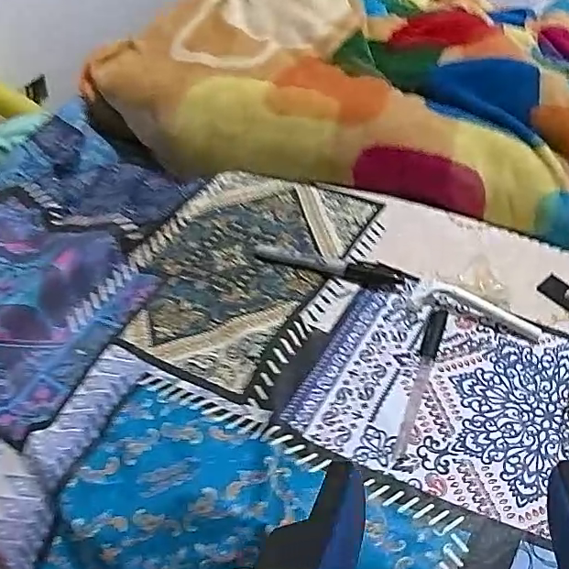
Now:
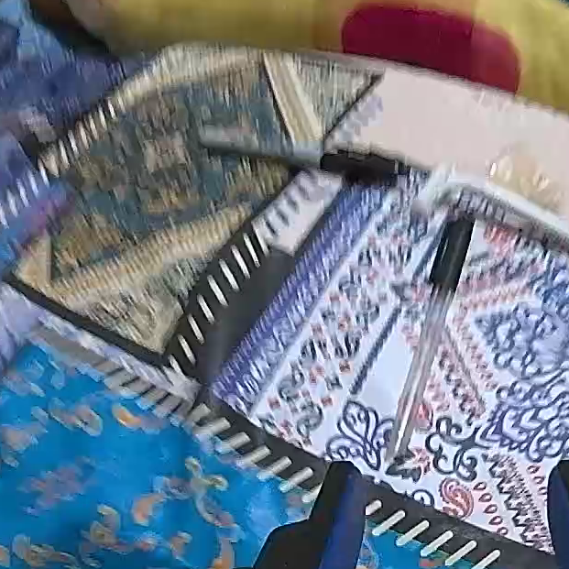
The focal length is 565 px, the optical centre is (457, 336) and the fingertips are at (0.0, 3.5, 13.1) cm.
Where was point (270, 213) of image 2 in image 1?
[311, 305]
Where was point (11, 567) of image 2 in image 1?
[128, 532]
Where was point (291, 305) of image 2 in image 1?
[329, 366]
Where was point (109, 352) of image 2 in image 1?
[202, 393]
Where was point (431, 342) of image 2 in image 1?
[420, 391]
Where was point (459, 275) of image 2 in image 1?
[438, 349]
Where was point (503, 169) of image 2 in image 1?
[468, 277]
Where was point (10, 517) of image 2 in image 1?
[130, 499]
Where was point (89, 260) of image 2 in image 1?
[181, 332]
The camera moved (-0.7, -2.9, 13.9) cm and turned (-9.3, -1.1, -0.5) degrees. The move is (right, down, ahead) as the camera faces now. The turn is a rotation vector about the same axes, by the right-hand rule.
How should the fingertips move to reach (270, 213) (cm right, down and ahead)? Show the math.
Same point in image 1: (311, 305)
Lens distortion: too large to triangulate
Estimated depth ≈ 27.5 cm
Right of the camera ≈ -9.6 cm
Down from the camera ≈ -6.4 cm
Offset = (right, down, depth) − fingertips = (-9.6, -6.4, 27.5) − (0.0, 3.5, 13.1) = (-9.6, -9.9, 14.4) cm
Between the fingers? no
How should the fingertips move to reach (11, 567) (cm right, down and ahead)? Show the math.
Same point in image 1: (128, 532)
Lens distortion: too large to triangulate
Estimated depth ≈ 16.9 cm
Right of the camera ≈ -19.1 cm
Down from the camera ≈ 9.9 cm
Offset = (right, down, depth) − fingertips = (-19.1, 9.9, 16.9) − (0.0, 3.5, 13.1) = (-19.1, 6.4, 3.8) cm
Between the fingers? no
